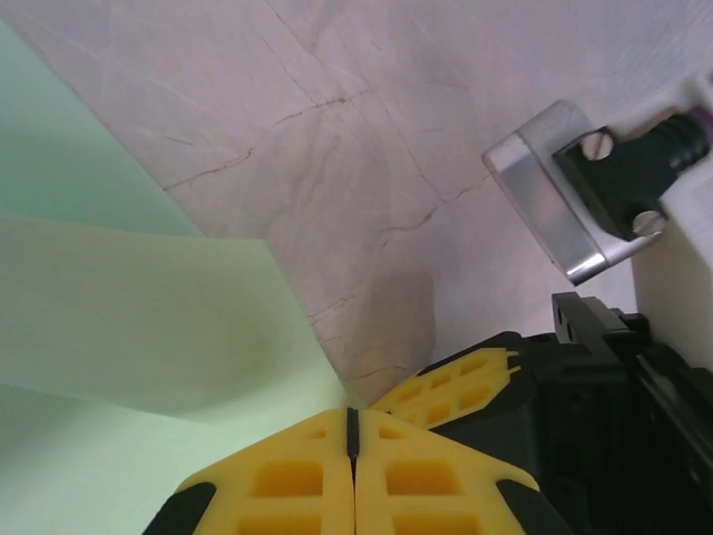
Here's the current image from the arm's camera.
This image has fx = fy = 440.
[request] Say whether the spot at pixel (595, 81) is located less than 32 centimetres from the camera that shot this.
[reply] Yes.
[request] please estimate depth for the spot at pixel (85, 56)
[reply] Around 9.4 centimetres.
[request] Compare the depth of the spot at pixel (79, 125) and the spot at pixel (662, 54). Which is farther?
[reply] The spot at pixel (662, 54) is deeper.
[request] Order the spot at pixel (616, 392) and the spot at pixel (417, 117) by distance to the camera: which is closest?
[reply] That's the spot at pixel (616, 392).
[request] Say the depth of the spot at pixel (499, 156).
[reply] Estimated at 10.1 centimetres.
